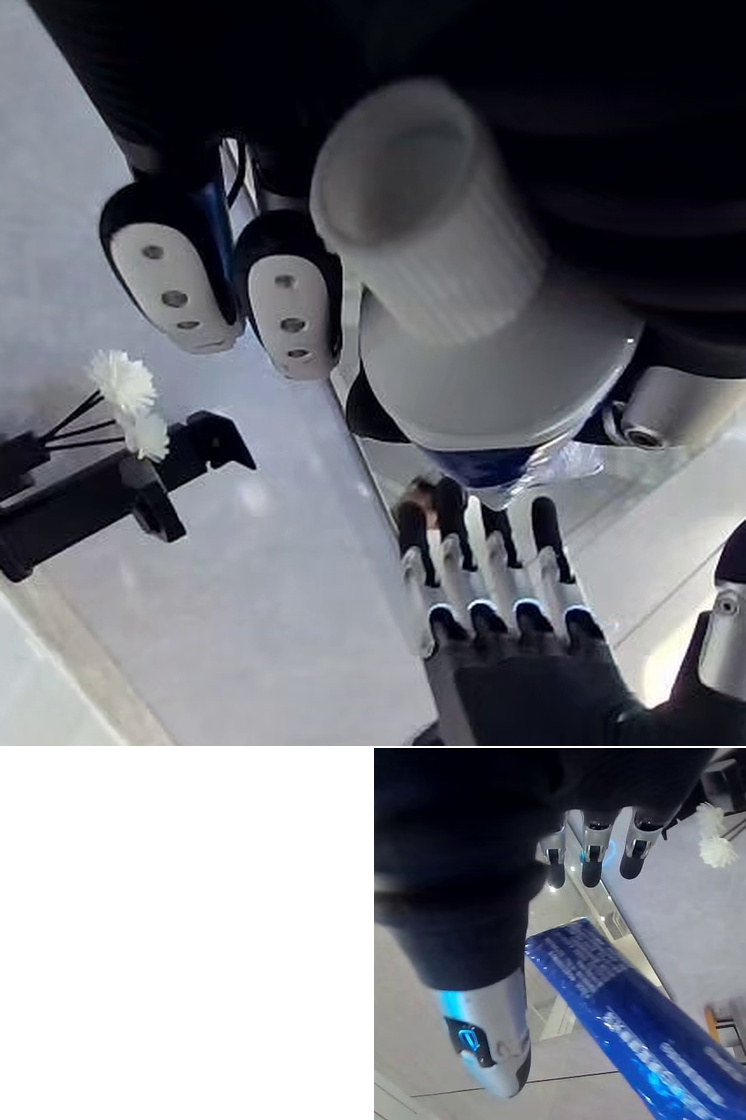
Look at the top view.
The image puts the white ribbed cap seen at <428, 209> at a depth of 54 millimeters.
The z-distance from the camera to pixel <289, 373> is 131 millimeters.
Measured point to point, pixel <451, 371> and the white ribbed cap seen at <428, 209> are 25 millimeters apart.
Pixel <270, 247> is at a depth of 95 millimeters.
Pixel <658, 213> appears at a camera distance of 52 millimeters.
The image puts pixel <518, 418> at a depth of 69 millimeters.
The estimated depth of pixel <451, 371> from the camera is 72 millimeters.
